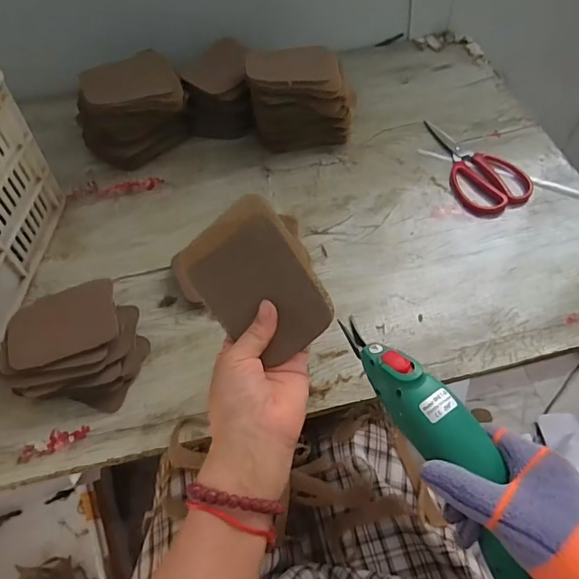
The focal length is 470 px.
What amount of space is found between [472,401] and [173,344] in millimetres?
790

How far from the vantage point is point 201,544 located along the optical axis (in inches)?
11.80

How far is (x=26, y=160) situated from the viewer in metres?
0.57

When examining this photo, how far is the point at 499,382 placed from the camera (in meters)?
1.08

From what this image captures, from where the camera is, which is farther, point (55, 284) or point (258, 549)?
point (55, 284)

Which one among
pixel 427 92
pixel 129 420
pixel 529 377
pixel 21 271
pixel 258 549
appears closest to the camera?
pixel 258 549

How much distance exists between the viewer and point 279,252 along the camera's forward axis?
1.242ft

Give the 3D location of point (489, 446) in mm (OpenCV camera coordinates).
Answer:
(138, 109, 327)

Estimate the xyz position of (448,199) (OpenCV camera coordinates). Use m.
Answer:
(0.218, -0.123, 0.649)

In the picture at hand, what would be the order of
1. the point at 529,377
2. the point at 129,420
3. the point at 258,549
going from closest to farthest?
the point at 258,549
the point at 129,420
the point at 529,377

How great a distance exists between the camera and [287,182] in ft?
2.20

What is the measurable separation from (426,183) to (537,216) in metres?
0.15

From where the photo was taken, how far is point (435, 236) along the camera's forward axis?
61.3cm

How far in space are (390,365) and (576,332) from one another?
30.9cm

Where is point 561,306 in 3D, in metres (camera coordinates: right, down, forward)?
(0.314, 0.019, 0.546)

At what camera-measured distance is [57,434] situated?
47.4 cm

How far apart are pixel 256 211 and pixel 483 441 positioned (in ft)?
0.79

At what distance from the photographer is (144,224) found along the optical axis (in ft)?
2.10

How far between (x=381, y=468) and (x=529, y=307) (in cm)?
25.4

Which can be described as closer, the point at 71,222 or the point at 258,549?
the point at 258,549

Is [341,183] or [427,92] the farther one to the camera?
[427,92]

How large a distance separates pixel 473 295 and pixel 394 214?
0.494 feet

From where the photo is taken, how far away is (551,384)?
3.571ft
